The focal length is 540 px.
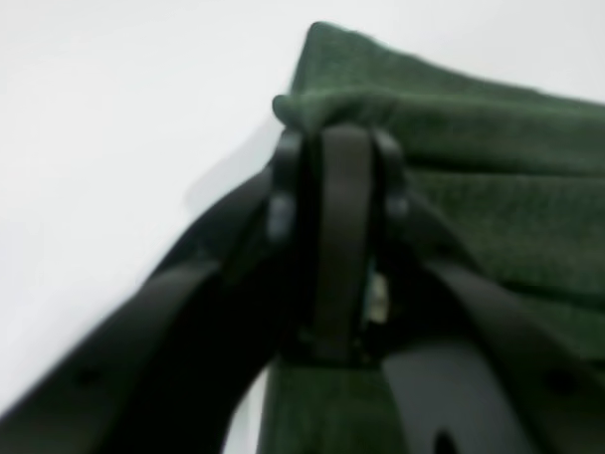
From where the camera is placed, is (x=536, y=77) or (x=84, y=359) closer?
(x=84, y=359)

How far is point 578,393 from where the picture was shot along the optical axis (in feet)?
0.198

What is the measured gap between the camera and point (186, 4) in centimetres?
16.8

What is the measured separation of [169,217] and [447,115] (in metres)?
0.088

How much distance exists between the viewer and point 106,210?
15.7 cm

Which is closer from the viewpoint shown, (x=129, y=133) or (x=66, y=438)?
(x=66, y=438)

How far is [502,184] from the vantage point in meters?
0.161

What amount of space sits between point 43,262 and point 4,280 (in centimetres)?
1.0

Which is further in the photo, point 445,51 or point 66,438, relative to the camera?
point 445,51

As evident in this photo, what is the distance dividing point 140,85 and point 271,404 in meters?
0.099

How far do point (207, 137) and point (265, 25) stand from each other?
0.137ft

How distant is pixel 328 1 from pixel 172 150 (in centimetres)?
7.1

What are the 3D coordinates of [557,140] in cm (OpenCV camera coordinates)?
(8.1, -2.7, 16.6)

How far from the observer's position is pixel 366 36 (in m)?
0.176

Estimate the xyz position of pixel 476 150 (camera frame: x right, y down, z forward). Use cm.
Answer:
(5.3, -2.3, 16.1)

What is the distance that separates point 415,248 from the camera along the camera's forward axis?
0.088 metres

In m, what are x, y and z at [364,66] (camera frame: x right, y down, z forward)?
(0.020, -0.052, 0.171)

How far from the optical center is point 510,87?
0.178m

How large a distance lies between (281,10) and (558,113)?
96 millimetres

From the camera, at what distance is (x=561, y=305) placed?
161mm

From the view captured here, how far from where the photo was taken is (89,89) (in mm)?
160
